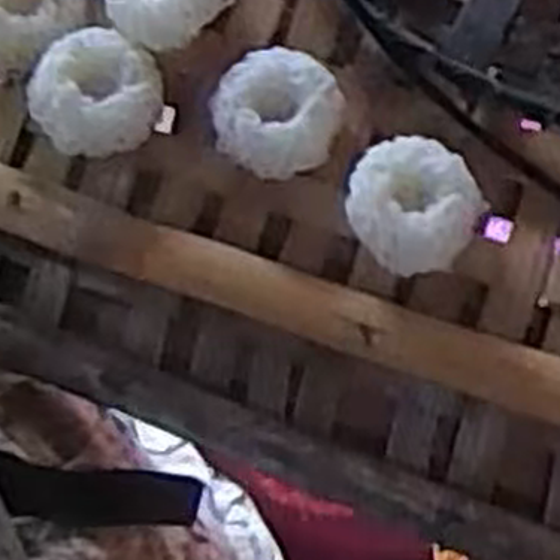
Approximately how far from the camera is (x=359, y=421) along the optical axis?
50.5 centimetres

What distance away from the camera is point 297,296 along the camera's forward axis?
1.578ft

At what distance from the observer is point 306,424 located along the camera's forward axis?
49.7 cm

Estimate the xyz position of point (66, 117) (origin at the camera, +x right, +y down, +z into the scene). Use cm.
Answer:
(-8.6, -6.6, 49.0)

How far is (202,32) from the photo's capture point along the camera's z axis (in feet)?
1.65

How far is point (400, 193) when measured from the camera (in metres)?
0.46

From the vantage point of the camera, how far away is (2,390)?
0.54 m

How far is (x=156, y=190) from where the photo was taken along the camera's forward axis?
506mm

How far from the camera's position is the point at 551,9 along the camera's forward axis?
49.5cm

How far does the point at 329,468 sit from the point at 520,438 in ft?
0.26

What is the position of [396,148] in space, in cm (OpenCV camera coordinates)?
(4.6, -5.2, 47.2)

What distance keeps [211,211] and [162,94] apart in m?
0.05

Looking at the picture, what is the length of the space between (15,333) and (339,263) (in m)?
0.14

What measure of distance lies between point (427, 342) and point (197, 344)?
3.85 inches

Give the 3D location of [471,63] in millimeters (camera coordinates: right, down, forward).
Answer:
(79, -89, 487)

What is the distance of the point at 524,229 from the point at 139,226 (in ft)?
0.52

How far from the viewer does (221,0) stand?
0.49 meters

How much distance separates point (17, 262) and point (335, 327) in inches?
5.61
